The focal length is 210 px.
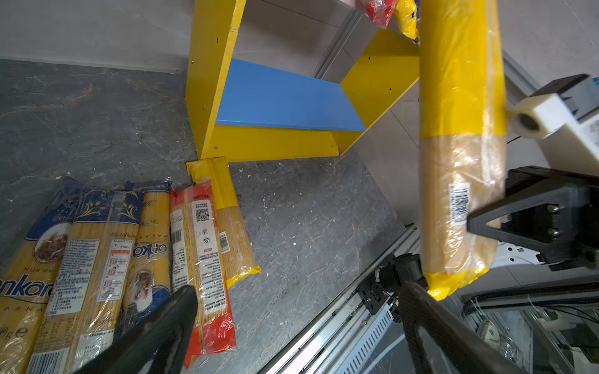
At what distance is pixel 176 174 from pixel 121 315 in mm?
251

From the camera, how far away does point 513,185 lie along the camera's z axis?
0.21m

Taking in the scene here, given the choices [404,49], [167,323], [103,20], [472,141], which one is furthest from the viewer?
[404,49]

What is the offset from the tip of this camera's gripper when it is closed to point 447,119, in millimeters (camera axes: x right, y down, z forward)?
(144, -103, 107)

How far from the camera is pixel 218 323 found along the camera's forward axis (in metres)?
0.34

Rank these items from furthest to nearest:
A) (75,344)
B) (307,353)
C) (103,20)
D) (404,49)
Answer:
(404,49)
(103,20)
(307,353)
(75,344)

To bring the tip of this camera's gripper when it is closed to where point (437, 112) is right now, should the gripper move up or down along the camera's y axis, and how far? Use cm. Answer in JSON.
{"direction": "up", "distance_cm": 11.1}

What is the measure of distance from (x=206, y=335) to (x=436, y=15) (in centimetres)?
48.8

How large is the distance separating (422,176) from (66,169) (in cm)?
56.7

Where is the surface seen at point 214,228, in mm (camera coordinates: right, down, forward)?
(-164, 92, 404)

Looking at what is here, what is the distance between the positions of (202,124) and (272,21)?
443mm

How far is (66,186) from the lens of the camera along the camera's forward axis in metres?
0.34

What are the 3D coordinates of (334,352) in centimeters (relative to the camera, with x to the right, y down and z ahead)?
(7.6, 35.0, 44.5)

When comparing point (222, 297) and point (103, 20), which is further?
point (103, 20)

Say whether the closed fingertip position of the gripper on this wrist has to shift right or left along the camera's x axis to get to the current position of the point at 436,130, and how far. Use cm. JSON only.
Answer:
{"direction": "right", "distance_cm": 13.7}

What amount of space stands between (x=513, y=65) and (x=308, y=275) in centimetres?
70.7

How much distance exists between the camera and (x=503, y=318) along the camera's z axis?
0.78m

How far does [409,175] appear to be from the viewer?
79.2 centimetres

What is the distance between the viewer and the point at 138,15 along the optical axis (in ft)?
1.58

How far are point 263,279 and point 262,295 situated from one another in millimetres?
30

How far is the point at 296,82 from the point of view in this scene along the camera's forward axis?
622 millimetres

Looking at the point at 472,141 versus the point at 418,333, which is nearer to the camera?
the point at 418,333

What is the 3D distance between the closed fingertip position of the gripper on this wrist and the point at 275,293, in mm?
397

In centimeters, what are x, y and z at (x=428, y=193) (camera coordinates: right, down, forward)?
(13.0, 1.5, 21.0)

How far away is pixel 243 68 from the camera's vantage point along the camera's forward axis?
525mm

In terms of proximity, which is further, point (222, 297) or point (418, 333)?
point (222, 297)

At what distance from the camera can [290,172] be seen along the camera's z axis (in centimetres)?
63.3
